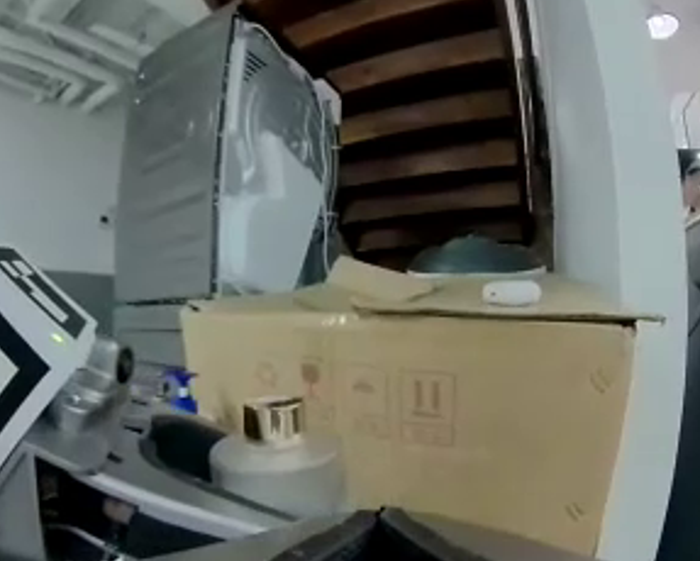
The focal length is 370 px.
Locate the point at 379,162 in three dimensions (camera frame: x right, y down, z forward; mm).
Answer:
(169, -710, 2176)

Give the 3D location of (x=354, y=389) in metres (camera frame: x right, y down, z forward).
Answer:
(0.004, 0.102, 0.336)

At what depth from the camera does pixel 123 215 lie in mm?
1073

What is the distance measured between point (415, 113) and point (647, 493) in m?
1.874

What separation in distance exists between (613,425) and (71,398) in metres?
0.346

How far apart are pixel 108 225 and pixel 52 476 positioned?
2829 mm

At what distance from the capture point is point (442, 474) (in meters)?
0.300

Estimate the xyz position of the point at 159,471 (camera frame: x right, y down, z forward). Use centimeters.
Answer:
(-7.7, 7.4, 12.6)

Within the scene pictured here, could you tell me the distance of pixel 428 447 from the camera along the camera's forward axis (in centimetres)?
30.4

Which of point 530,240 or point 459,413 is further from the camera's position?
point 530,240

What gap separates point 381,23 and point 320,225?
1.038 meters

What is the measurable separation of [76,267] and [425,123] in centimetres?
231.2

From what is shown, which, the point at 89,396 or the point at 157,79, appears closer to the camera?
the point at 89,396

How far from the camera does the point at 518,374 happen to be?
0.267 meters

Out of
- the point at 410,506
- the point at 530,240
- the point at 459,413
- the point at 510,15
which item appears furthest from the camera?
the point at 530,240

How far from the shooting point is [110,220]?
240.9cm

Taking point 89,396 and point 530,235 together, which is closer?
point 89,396

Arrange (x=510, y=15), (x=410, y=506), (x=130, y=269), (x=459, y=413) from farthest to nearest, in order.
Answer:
(x=510, y=15) > (x=130, y=269) > (x=410, y=506) > (x=459, y=413)

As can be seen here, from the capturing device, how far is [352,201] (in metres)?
2.509

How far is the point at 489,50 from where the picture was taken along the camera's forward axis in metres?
1.452

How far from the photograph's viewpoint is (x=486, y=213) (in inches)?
86.90

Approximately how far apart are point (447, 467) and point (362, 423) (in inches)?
3.57

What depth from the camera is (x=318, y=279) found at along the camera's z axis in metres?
1.147
